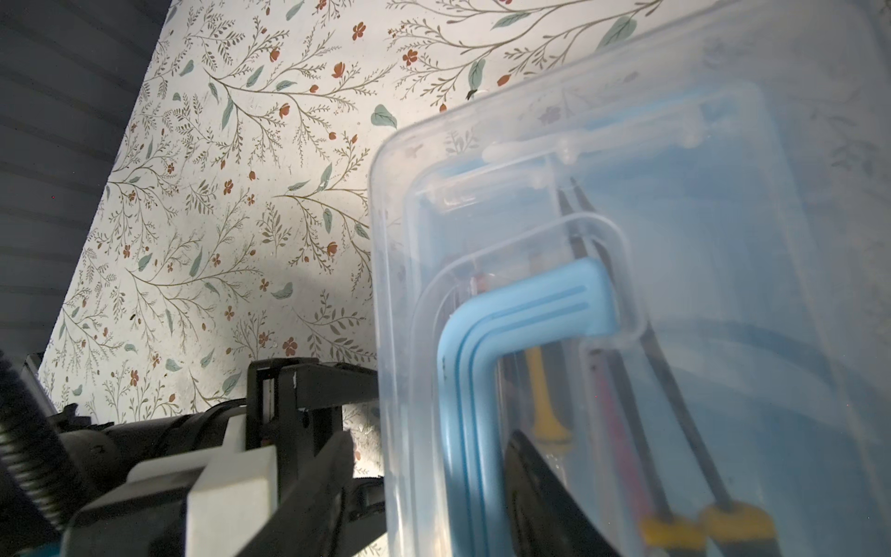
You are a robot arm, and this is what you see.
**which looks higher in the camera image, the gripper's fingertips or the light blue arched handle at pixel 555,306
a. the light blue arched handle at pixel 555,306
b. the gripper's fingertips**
a

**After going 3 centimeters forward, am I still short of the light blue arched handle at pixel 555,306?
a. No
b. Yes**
a

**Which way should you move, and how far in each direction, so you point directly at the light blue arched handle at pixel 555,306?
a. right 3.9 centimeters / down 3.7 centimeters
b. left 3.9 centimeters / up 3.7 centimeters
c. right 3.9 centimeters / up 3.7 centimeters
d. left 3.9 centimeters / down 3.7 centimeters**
c

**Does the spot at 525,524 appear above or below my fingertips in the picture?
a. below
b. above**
a

